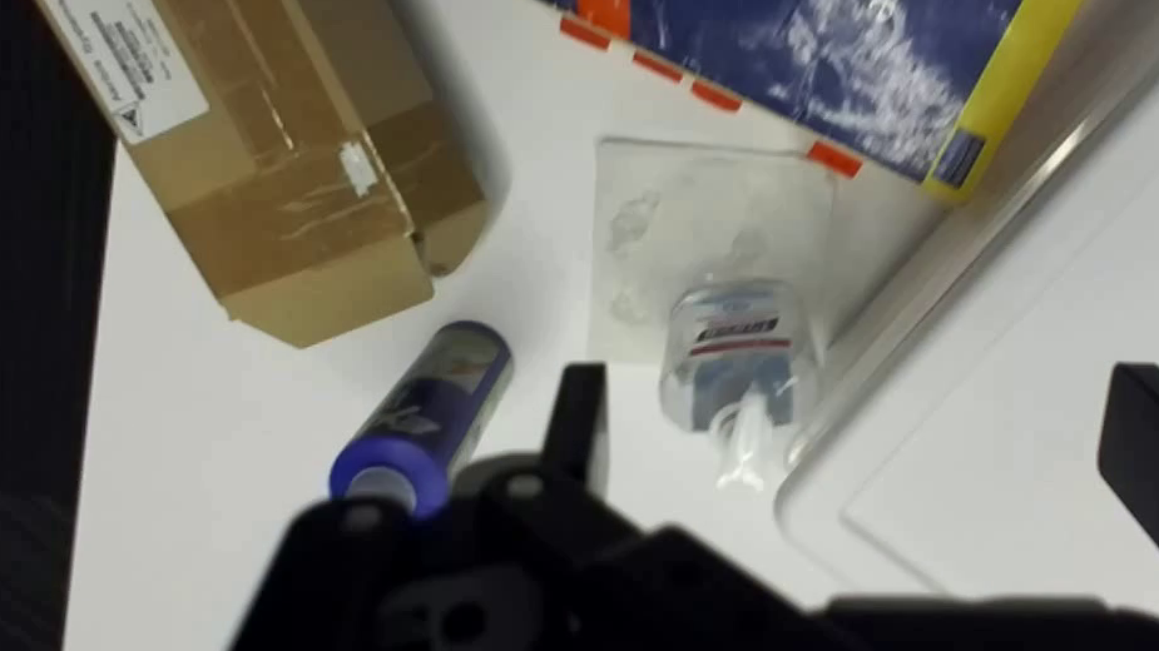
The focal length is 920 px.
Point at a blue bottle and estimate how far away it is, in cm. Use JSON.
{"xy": [397, 463], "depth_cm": 40.0}
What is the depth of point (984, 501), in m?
0.40
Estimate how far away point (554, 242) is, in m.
0.51
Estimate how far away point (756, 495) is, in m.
0.56
